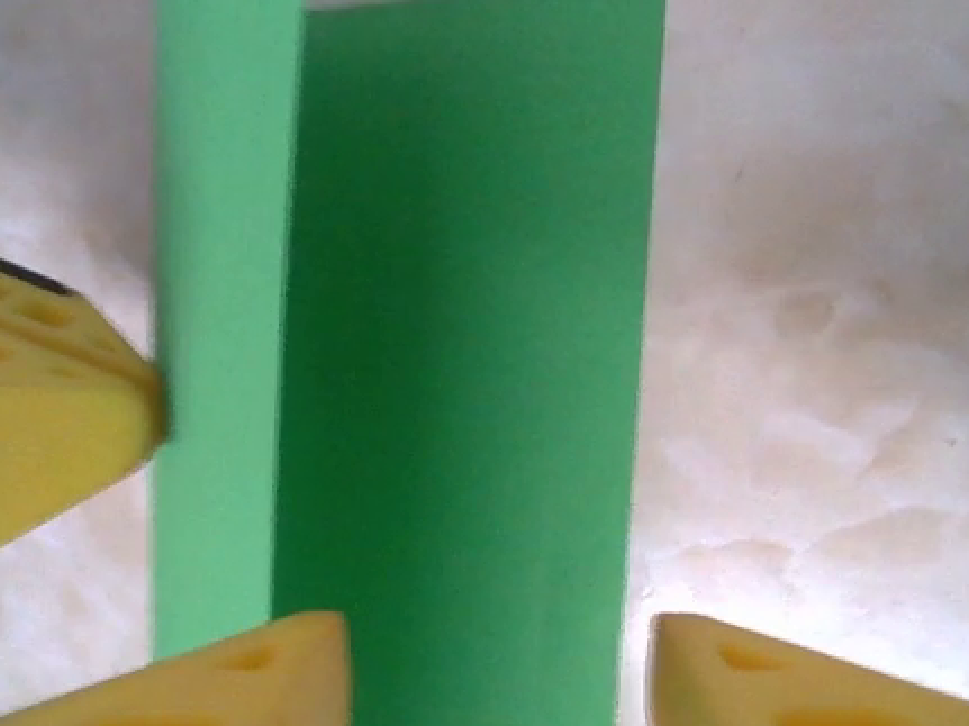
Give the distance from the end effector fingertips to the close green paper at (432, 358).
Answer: 0.089 m
